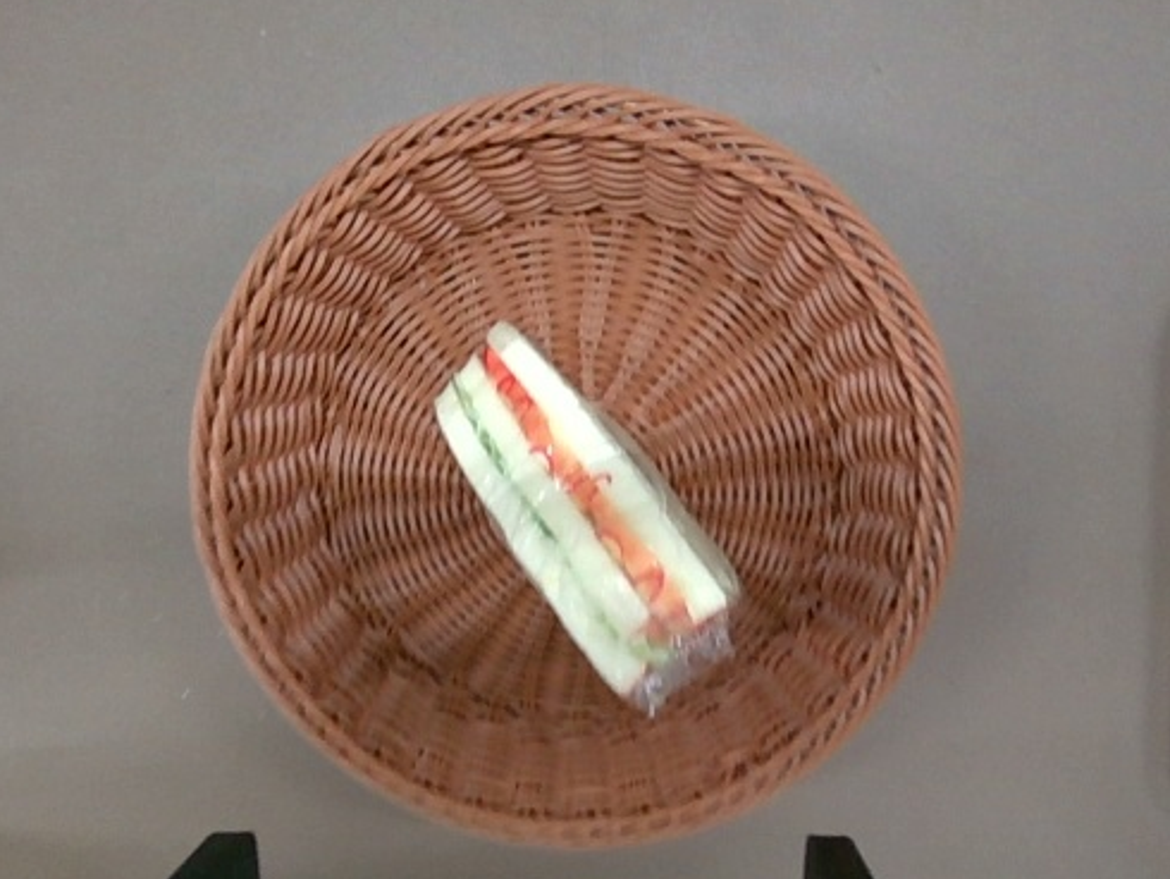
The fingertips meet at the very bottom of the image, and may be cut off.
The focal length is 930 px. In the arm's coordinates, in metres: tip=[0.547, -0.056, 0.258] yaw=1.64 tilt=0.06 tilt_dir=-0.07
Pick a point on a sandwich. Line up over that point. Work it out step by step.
Sandwich: at (583, 512)
Where the gripper would land: (570, 621)
Offset right in the image ~ 0.004 m
Offset up in the image ~ 0.032 m
Image right, in the arm's axes = (cos(yaw), sin(yaw)) = (cos(1.64), sin(1.64)) = (-0.069, 0.998)
Image up, in the arm's axes = (-sin(yaw), cos(yaw)) = (-0.998, -0.069)
Move = offset right * image right + offset up * image up = 0.004 * (-0.069, 0.998) + 0.032 * (-0.998, -0.069) = (-0.032, 0.002) m
Goal = tip + move = (0.547, -0.056) + (-0.032, 0.002) = (0.515, -0.054) m
Distance to move = sqrt((-0.032)**2 + 0.002**2) = 0.032 m
Lined up before the move (within 0.02 m)? 0.032 >= 0.02, so no
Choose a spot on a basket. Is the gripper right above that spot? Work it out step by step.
Basket: at (318, 326)
Where the gripper would land: (570, 621)
Offset right in the image ~ -0.101 m
Offset up in the image ~ 0.094 m
Image right, in the arm's axes = (cos(yaw), sin(yaw)) = (cos(1.64), sin(1.64)) = (-0.069, 0.998)
Image up, in the arm's axes = (-sin(yaw), cos(yaw)) = (-0.998, -0.069)
Move = offset right * image right + offset up * image up = -0.101 * (-0.069, 0.998) + 0.094 * (-0.998, -0.069) = (-0.087, -0.107) m
Goal = tip + move = (0.547, -0.056) + (-0.087, -0.107) = (0.460, -0.163) m
Distance to move = sqrt((-0.087)**2 + (-0.107)**2) = 0.138 m
Lined up (within 0.02 m)? 0.138 >= 0.02, so no
